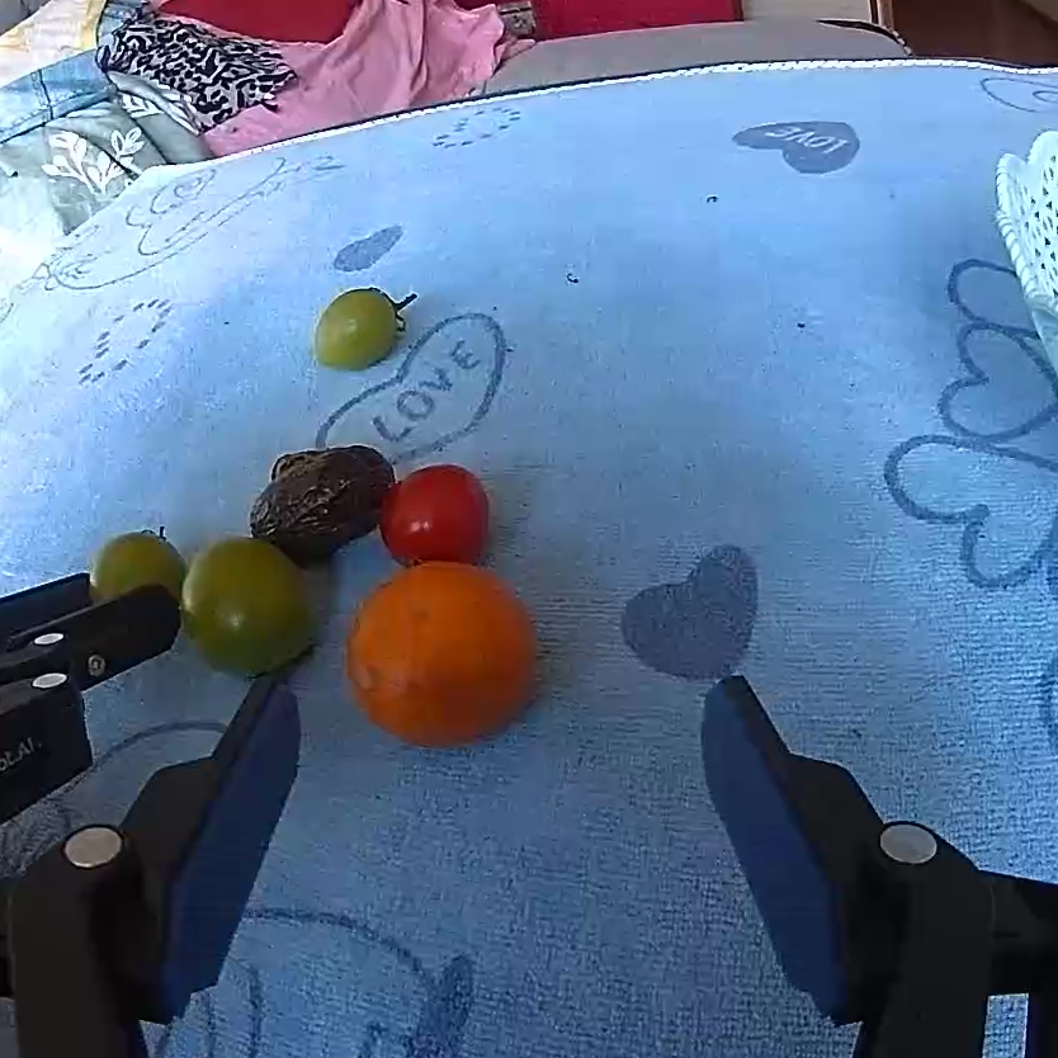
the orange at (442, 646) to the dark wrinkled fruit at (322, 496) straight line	2.3 inches
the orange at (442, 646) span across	1.5 inches
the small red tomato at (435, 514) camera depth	7.4 inches
